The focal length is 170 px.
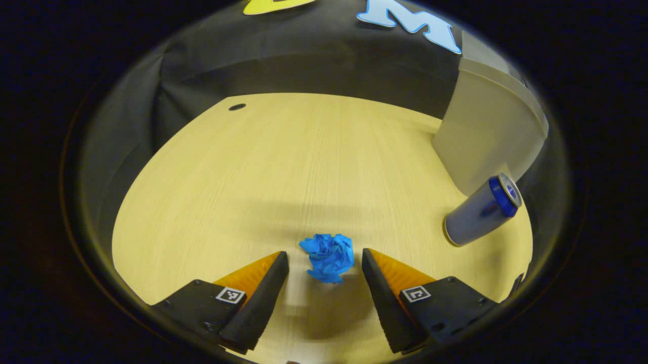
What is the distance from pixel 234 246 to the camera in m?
0.15

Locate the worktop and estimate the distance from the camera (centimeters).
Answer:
(284, 166), 23.7 centimeters

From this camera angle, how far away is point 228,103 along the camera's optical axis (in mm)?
455

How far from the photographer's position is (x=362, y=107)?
1.412 ft

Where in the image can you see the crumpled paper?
(327, 256)

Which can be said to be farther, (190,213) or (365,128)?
(365,128)

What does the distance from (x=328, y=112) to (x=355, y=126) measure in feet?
0.32

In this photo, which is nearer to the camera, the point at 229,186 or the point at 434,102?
the point at 229,186

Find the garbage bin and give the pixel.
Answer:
(489, 129)

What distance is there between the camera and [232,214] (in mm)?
177

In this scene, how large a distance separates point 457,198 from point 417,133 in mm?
233

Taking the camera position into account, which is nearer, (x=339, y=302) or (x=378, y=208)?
(x=339, y=302)

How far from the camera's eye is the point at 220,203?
0.18 meters

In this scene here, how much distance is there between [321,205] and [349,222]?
0.136ft

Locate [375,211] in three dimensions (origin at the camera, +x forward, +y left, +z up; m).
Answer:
(0.193, -0.066, -0.038)

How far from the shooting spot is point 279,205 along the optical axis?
0.19 metres

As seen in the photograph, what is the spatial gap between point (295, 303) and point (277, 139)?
0.949ft

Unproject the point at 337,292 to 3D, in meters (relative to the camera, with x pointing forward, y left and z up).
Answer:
(0.126, -0.014, -0.120)

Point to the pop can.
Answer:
(482, 210)

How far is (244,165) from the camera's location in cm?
23.5

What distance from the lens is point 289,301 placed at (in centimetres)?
11.7
